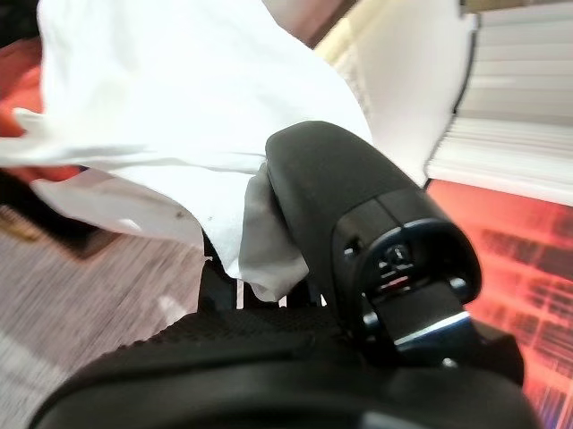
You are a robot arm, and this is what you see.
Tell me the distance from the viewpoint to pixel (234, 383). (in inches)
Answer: 1.8
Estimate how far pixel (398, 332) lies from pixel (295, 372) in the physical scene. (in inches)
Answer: 0.8
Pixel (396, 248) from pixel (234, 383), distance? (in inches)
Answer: 1.4
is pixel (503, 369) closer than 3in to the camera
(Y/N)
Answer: Y
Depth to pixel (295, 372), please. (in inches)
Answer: 1.8
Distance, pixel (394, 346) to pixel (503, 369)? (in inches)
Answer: 0.9
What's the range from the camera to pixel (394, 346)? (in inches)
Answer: 1.9
